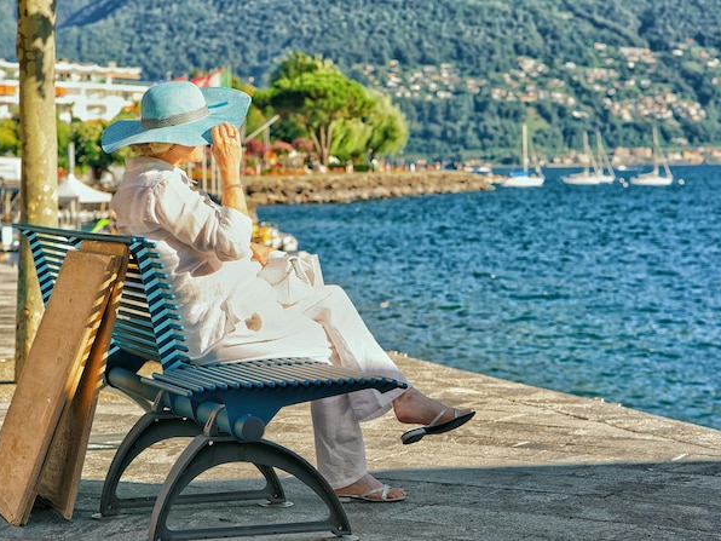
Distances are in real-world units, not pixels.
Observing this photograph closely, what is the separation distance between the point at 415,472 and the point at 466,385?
2.49m

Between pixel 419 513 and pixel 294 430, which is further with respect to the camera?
pixel 294 430

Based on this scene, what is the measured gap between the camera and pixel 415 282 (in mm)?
31788

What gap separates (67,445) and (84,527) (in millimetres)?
270

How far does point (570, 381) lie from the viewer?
1578 cm

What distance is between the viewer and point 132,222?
158 inches

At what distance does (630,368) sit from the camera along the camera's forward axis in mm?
17283

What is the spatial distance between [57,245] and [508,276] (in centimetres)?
3069

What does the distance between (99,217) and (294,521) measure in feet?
132

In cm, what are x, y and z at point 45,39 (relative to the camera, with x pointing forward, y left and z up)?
(678, 167, 122)

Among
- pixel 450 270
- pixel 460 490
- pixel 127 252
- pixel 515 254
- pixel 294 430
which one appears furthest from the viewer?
pixel 515 254

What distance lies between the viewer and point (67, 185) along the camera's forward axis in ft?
127

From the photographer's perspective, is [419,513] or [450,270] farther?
[450,270]

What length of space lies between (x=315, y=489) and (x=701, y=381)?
1324 centimetres

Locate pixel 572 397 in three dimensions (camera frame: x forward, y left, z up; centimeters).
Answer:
(693, -115, -69)

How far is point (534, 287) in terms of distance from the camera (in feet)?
103

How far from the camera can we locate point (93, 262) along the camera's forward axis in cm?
389

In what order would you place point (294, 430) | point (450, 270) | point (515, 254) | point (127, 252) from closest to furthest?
point (127, 252) < point (294, 430) < point (450, 270) < point (515, 254)

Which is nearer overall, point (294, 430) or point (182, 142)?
point (182, 142)

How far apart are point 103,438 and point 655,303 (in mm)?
23653

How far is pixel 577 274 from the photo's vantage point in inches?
1414

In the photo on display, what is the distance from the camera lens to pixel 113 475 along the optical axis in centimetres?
406

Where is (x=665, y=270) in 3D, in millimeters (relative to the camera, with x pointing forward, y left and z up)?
(37605, -8960, 0)
